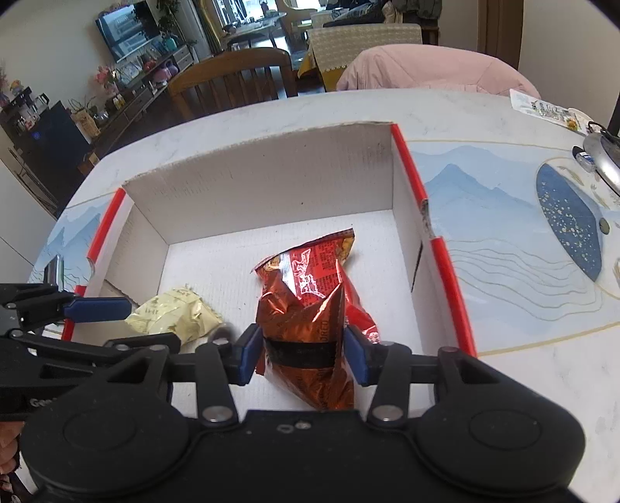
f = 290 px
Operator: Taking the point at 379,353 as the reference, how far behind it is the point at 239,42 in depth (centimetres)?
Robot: 244.8 cm
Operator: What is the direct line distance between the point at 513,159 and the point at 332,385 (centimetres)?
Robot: 38.7 cm
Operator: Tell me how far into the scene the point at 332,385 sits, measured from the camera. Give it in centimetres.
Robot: 13.1 cm
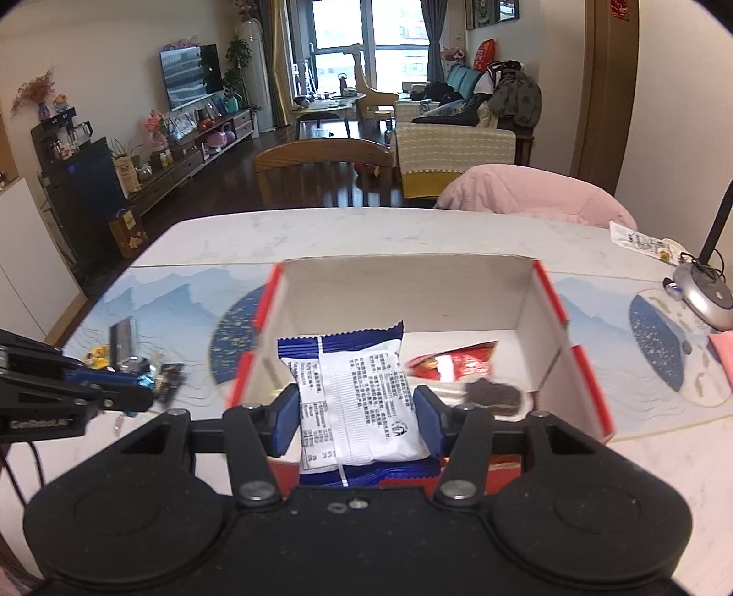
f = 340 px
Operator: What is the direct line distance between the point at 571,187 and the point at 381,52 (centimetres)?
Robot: 444.2 cm
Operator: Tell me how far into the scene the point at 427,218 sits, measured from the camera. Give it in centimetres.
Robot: 61.2 cm
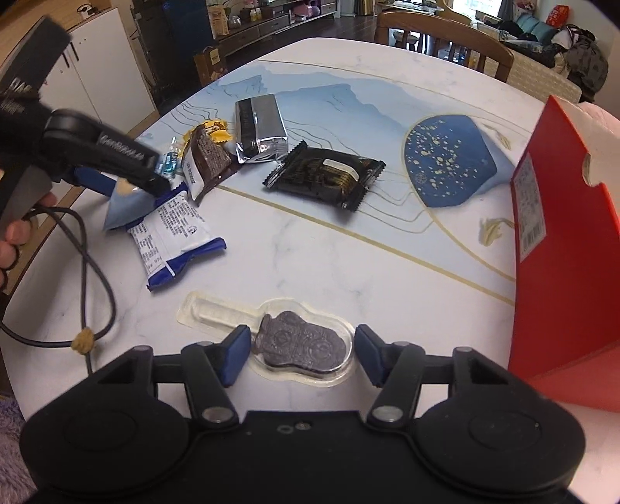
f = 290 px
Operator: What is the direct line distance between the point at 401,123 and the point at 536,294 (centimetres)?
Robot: 22.7 cm
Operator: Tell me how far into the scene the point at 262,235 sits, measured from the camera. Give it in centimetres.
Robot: 21.3 cm
